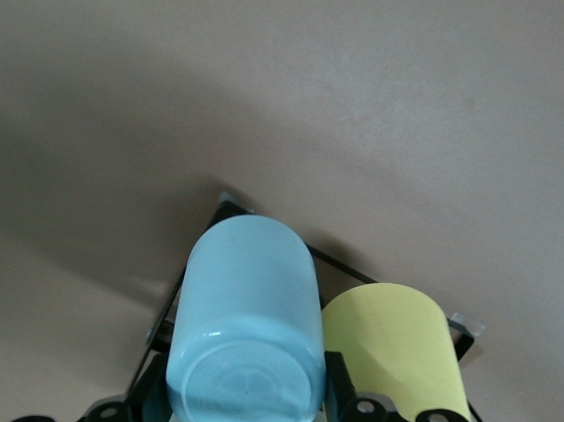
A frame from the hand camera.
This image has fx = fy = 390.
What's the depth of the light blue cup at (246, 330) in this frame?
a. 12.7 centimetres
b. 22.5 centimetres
a
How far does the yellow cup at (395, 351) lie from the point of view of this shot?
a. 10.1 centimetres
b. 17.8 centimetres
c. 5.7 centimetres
b
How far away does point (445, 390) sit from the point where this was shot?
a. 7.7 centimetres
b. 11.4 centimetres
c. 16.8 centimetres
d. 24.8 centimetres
c
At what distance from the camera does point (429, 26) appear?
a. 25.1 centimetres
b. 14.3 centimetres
a
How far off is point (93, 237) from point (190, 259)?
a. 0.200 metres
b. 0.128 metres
b
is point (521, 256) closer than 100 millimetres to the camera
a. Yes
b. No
b
